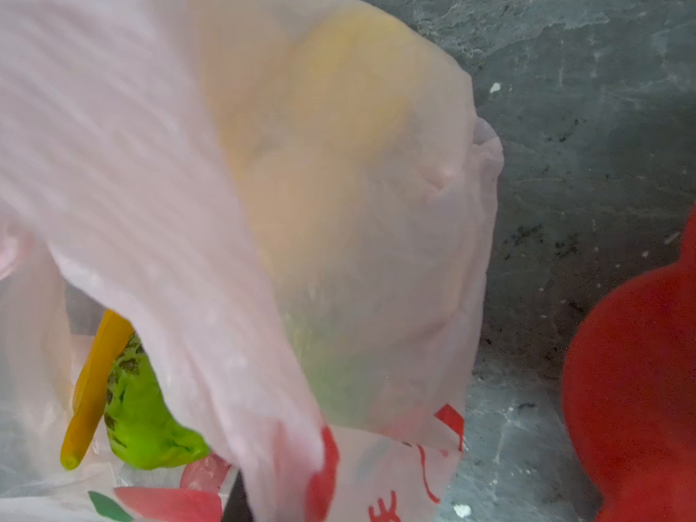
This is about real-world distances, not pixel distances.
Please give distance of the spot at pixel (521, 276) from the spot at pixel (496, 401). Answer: About 6.4 centimetres
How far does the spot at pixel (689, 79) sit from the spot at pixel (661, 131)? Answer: About 2.8 centimetres
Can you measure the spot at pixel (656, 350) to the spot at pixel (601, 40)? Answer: About 15.7 centimetres
